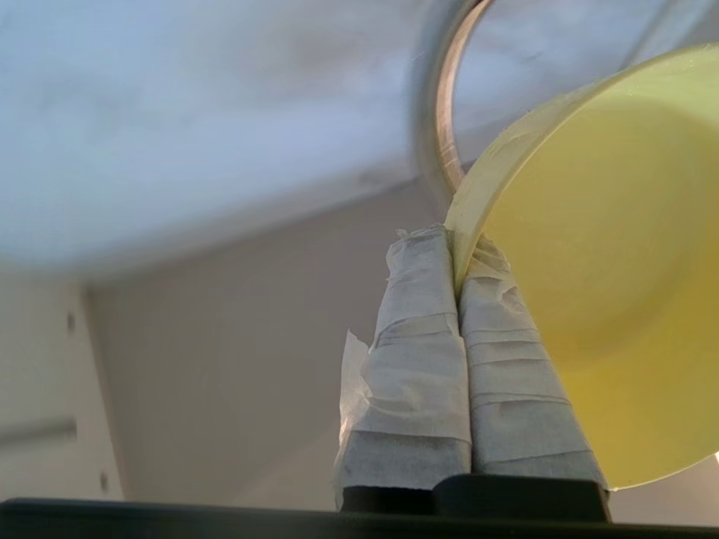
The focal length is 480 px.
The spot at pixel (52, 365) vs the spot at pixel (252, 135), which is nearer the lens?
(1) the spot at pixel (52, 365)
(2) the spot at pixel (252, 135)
2
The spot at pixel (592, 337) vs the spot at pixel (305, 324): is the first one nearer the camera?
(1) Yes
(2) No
1
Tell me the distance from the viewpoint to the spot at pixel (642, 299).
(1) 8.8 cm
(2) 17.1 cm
2
